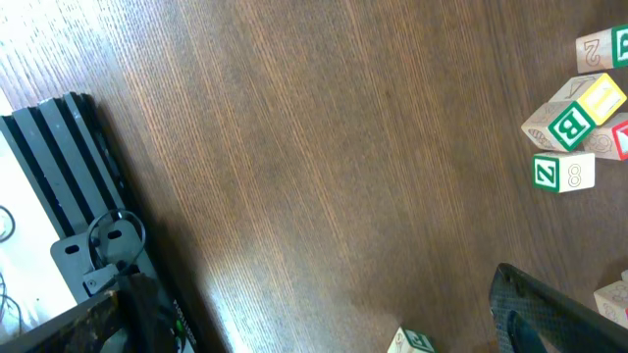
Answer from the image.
> Checking: how far is the spot at (364, 116) from my camera right now?
The distance from the camera to the spot at (364, 116) is 27 centimetres.
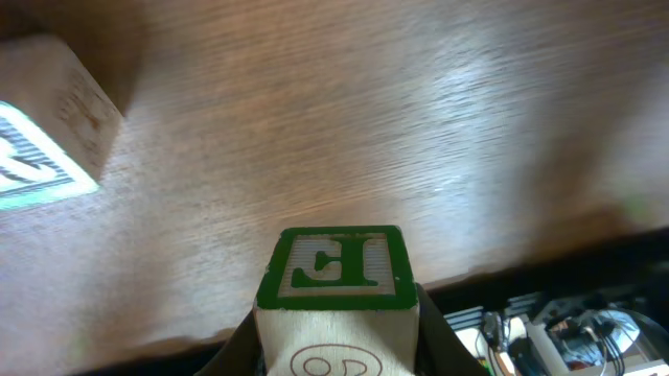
> Checking: how far is the spot at (210, 61) from my camera right now?
The distance from the camera to the spot at (210, 61) is 10 centimetres.
